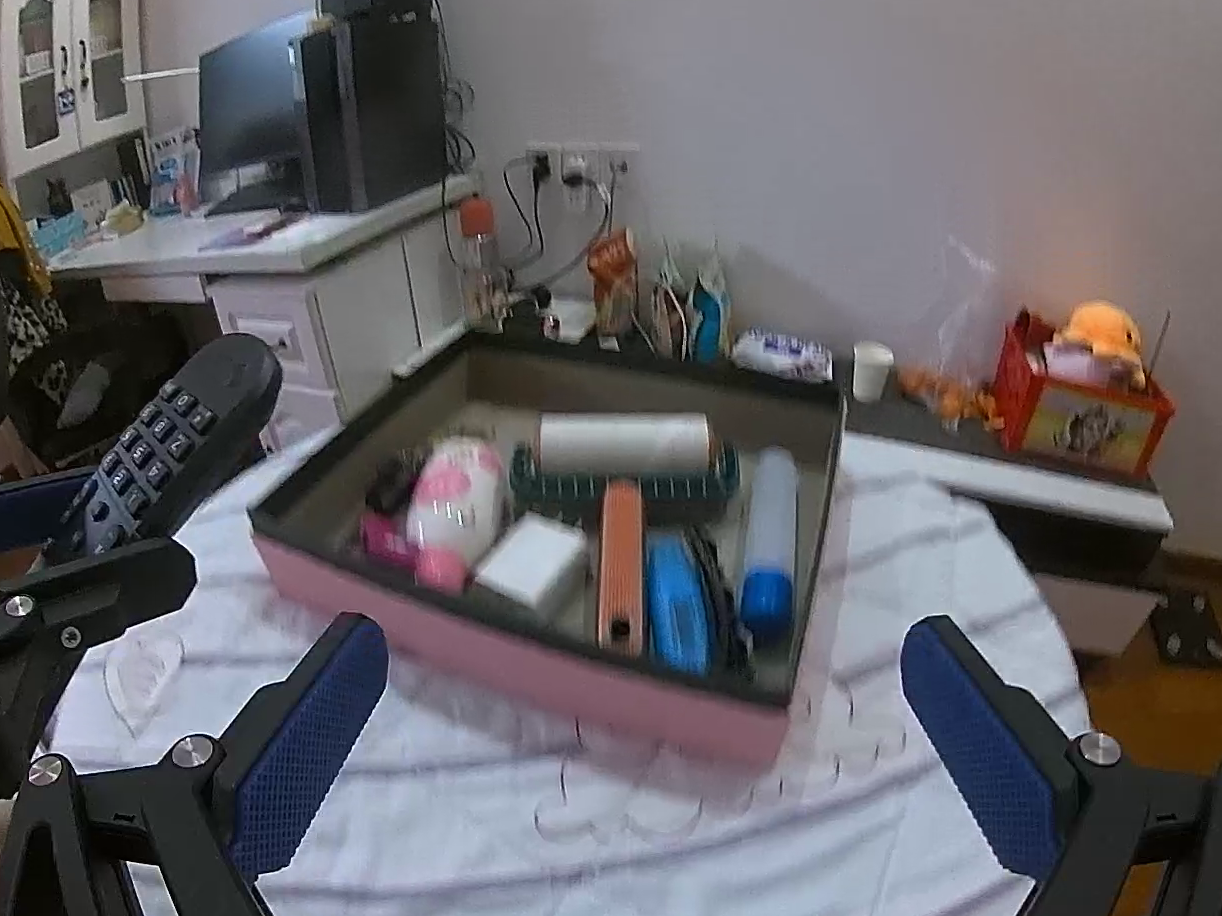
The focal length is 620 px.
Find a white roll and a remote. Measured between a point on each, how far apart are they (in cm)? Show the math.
White roll: pixel (622, 442), depth: about 35.0 cm
Remote: pixel (172, 442), depth: about 11.7 cm
Difference in the image plane: about 10.2 cm
Depth difference = 35.0 - 11.7 = 23.3 cm
Total distance = sqrt(difference in the image plane^2 + depth difference^2) = sqrt(10.2^2 + 23.3^2) = 25.4 cm
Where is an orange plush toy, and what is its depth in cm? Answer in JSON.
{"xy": [1101, 330], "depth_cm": 83.0}
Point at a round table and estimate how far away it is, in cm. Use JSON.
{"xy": [652, 912], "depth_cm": 17.6}
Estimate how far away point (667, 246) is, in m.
1.187
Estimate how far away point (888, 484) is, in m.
0.378
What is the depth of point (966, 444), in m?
0.951
